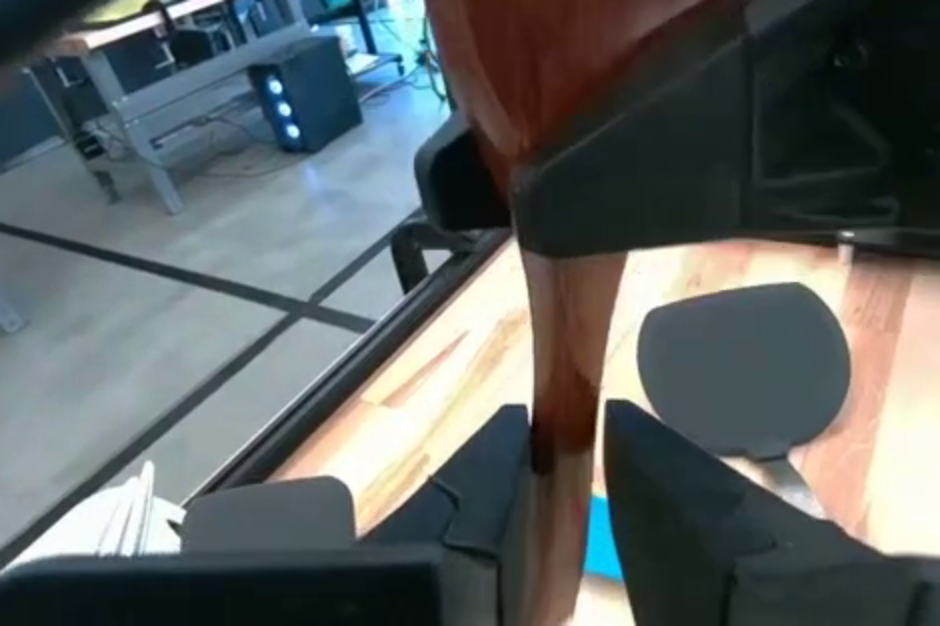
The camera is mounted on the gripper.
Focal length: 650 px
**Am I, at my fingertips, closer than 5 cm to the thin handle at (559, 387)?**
yes

